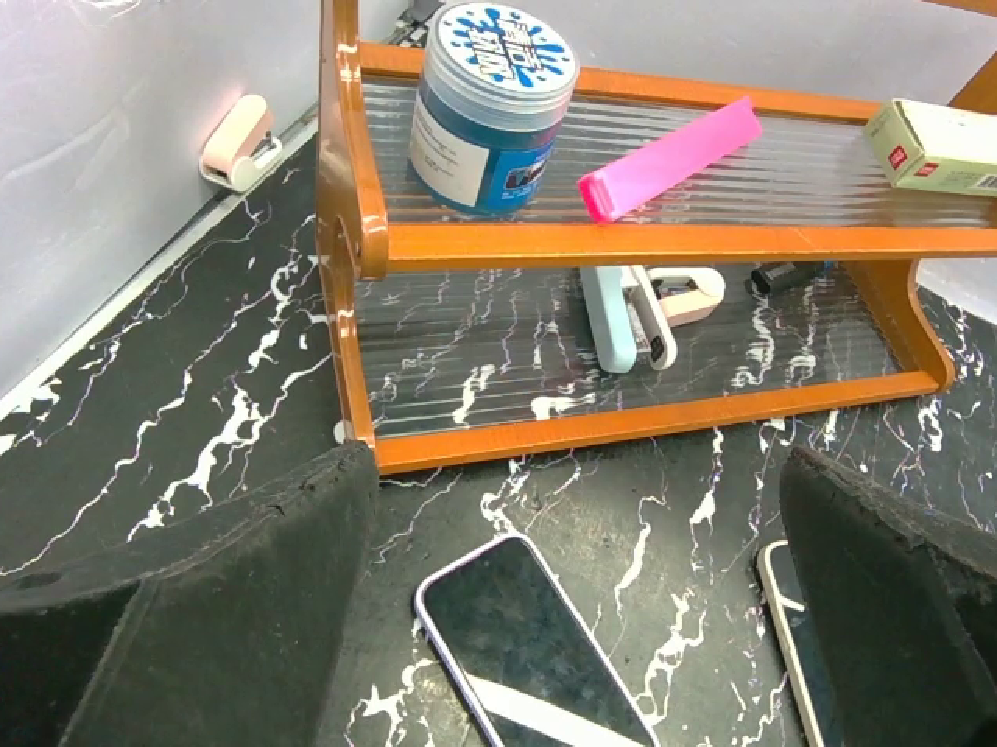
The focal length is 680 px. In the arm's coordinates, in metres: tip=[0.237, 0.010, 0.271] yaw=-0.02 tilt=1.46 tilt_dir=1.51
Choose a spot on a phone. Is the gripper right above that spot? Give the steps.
Phone: at (547, 696)
Where the gripper would land: (416, 665)
Gap right in the picture ≈ 0.072 m
Gap up in the picture ≈ -0.012 m
Picture right, in the arm's axes = (cos(yaw), sin(yaw)) = (cos(-0.02), sin(-0.02)) = (1.000, -0.020)
Picture up, in the arm's axes = (-sin(yaw), cos(yaw)) = (0.020, 1.000)
Move = gap right × picture right + gap up × picture up = 0.072 × (1.000, -0.020) + (-0.012) × (0.020, 1.000) = (0.072, -0.013) m
Target = tip + move = (0.237, 0.010) + (0.072, -0.013) = (0.309, -0.003) m
Distance to move = √(0.072² + (-0.013)²) = 0.073 m
Lined up (within 0.02 m)? 0.073 ≥ 0.02, so no
